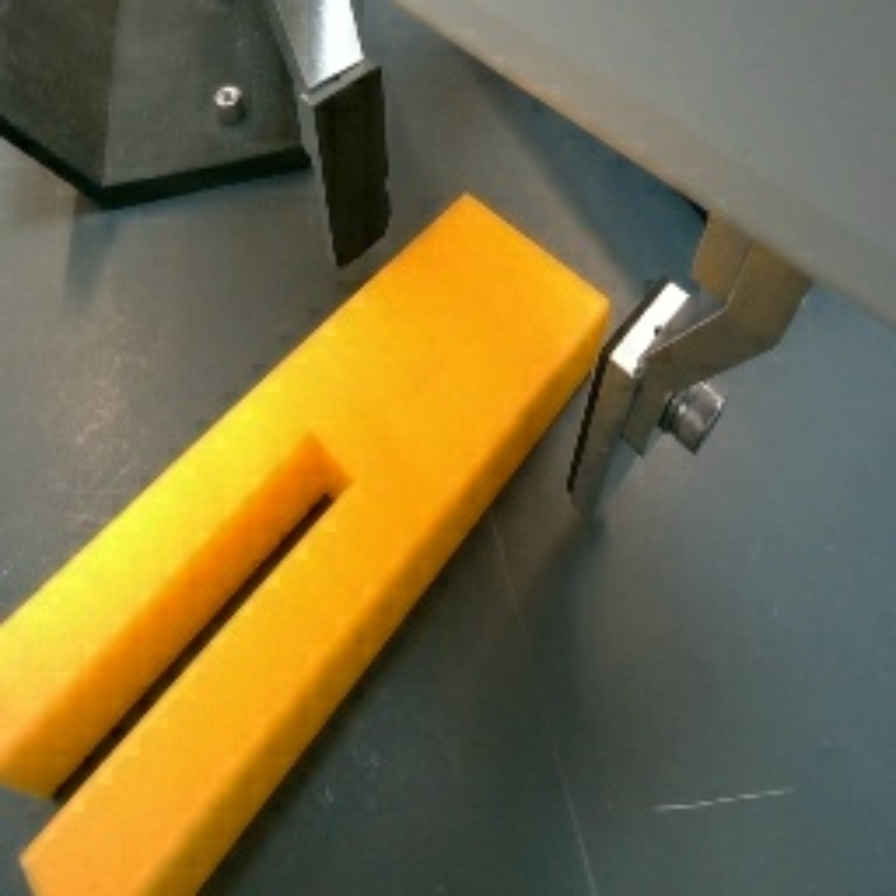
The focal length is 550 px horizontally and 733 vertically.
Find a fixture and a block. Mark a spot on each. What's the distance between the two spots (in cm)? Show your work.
Fixture: at (145, 110), depth ≈ 20.5 cm
Block: at (316, 600), depth ≈ 10.8 cm
Difference across the image ≈ 14.7 cm
Depth difference = 20.5 - 10.8 = 9.7 cm
Straight-line distance = √(difference across the image² + depth difference²) = √(14.7² + 9.7²) = 17.6 cm
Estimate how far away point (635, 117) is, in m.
0.068
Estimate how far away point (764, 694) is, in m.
0.120
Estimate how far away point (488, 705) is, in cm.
11.9
